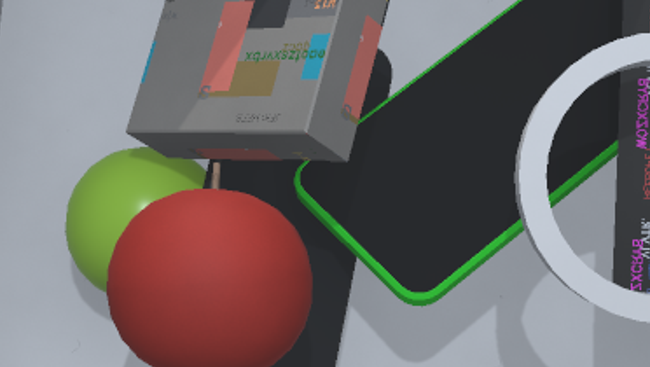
> Tell me the distance from the camera to the box at (264,49). (Unit: inches) Number only.
22.8
> Q: distance between the box at (264,49) and the phone at (465,138)? (Unit: inches) Number only.
3.8
> Measure the straight-line distance from the spot at pixel (430,205) to the spot at pixel (463,214). (Unit: inches) Number only.
0.5
> How far away from the viewer does the phone at (465,138) sit? (Unit: inches) Number only.
25.0
> Tell me how far it is between the spot at pixel (591,214) and the spot at pixel (435,76). (Unit: inches) Number only.
3.6
